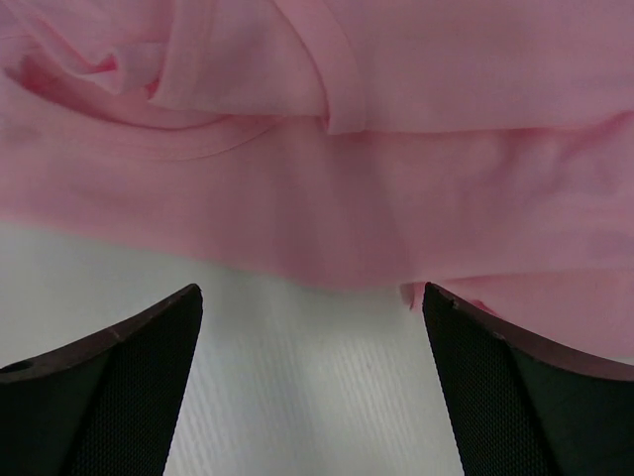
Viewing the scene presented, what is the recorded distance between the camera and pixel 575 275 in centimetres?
19.6

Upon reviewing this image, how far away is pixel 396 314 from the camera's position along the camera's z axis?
0.628ft

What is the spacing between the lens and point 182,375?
0.128 metres

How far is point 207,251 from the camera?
0.180 metres

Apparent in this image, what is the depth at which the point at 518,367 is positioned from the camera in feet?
0.261

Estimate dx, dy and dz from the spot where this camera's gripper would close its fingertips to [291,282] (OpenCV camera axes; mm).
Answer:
(-9, 0, 36)

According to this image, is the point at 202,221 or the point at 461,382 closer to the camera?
the point at 461,382

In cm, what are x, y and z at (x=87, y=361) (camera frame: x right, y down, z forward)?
(-4.6, 2.5, 7.8)

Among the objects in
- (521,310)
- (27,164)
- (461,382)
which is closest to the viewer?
(461,382)

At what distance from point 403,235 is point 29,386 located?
15.5 centimetres

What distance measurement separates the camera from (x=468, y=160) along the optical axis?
0.606 feet

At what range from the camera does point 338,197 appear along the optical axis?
183mm

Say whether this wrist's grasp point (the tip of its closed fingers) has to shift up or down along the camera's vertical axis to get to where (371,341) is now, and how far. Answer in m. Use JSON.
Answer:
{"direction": "down", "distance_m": 0.030}

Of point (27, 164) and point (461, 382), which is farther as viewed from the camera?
point (27, 164)

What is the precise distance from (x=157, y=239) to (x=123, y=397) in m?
0.100

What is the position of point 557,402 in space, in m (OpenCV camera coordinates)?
(0.042, 0.028, 0.067)

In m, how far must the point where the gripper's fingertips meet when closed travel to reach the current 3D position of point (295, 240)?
0.041

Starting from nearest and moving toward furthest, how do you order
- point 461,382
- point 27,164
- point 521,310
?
point 461,382 < point 27,164 < point 521,310

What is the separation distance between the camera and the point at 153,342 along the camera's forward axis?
0.105 m

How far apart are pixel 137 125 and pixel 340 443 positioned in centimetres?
17.9

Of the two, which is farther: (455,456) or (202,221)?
(455,456)

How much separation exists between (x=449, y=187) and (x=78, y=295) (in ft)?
0.591

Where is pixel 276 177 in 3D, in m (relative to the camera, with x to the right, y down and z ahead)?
(-0.018, -0.029, 0.181)

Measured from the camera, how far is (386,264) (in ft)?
0.610

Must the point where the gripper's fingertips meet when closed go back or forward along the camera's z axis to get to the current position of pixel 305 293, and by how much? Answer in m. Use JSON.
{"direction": "forward", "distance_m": 0.038}

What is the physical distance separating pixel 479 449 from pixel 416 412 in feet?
0.337
